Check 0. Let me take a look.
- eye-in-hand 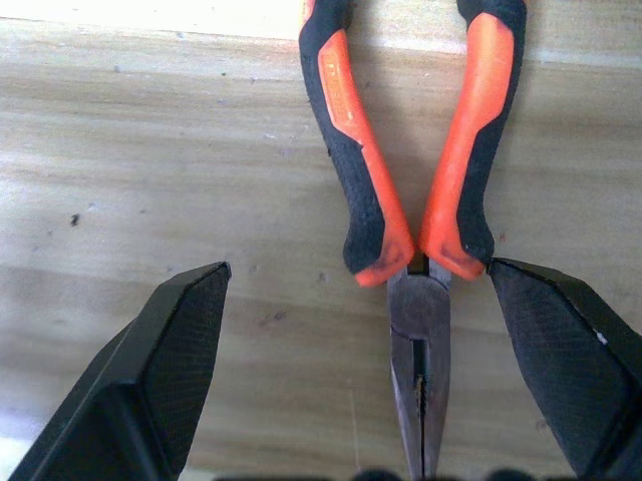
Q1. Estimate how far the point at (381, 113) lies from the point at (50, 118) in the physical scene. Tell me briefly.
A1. Best guess: 106 mm.

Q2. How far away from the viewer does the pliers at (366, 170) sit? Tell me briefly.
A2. Roughly 100 mm.

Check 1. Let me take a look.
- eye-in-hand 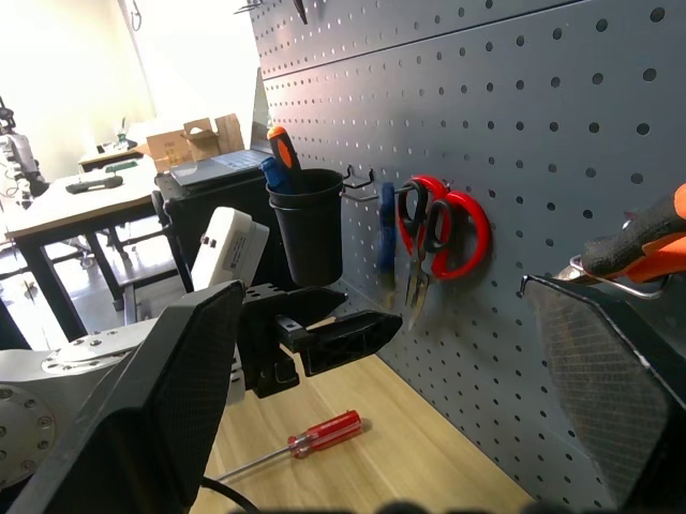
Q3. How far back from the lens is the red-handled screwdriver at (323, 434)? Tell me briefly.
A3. The depth is 460 mm.

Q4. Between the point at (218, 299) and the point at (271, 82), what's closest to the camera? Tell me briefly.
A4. Going with the point at (218, 299).

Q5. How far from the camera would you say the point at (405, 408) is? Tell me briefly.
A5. Looks like 489 mm.

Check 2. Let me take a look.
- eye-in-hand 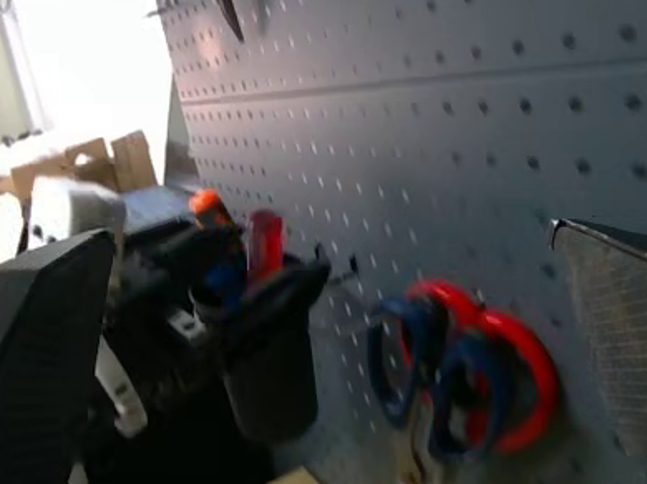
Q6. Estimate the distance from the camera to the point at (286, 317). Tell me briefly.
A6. The depth is 304 mm.

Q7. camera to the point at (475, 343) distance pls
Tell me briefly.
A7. Roughly 310 mm from the viewpoint.

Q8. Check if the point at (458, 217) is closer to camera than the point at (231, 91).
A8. yes

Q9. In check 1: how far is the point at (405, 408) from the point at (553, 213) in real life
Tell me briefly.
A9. That's roughly 315 mm.

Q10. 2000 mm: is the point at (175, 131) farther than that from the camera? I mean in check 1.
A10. no

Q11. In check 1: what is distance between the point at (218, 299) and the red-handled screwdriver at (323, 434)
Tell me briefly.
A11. Approximately 411 mm.

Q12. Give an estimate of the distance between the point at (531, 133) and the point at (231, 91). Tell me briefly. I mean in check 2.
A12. I'd say 326 mm.

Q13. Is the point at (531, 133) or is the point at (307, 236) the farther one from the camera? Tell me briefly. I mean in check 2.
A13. The point at (307, 236) is farther.

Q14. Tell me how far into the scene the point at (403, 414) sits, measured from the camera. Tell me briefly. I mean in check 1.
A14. Roughly 481 mm from the viewpoint.

